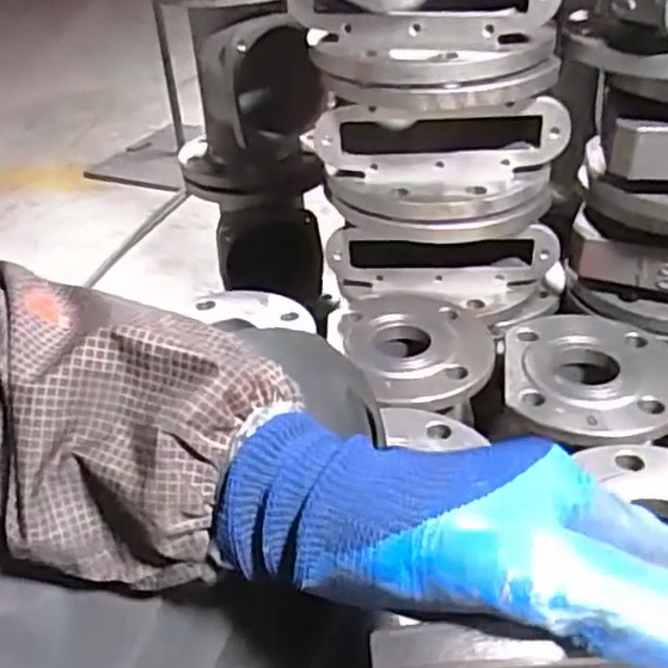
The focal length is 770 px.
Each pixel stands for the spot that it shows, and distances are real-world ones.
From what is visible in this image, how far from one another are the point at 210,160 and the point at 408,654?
3.025ft

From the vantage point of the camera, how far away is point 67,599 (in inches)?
11.82

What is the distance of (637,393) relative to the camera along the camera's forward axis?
0.61 m

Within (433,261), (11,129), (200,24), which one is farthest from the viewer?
(11,129)

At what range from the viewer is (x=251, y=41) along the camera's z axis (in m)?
0.98

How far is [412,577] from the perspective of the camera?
22.5cm

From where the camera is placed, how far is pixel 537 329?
0.70 meters

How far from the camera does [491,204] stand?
0.70 metres

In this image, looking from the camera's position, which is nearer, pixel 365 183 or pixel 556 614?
pixel 556 614

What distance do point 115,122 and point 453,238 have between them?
5.228 feet

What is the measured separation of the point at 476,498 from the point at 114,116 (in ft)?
6.71

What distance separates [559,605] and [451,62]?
1.684 ft

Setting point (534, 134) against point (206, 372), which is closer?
point (206, 372)

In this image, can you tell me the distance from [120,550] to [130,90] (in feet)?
6.62

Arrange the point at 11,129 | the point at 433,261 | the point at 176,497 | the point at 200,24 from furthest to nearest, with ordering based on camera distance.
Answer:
the point at 11,129 > the point at 200,24 > the point at 433,261 > the point at 176,497

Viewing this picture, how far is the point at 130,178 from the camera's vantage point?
5.708 feet

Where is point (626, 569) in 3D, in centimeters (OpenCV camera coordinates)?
(8.1, 6.6, 21.5)

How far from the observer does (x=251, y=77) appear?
106.6cm

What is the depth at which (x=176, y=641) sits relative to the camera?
1.016 feet

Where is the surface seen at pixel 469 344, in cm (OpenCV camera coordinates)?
(11.7, 1.0, 67.9)

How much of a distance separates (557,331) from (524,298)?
0.361 feet

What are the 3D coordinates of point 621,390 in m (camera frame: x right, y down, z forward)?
(0.226, 0.045, 0.618)

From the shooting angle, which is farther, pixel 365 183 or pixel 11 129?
pixel 11 129
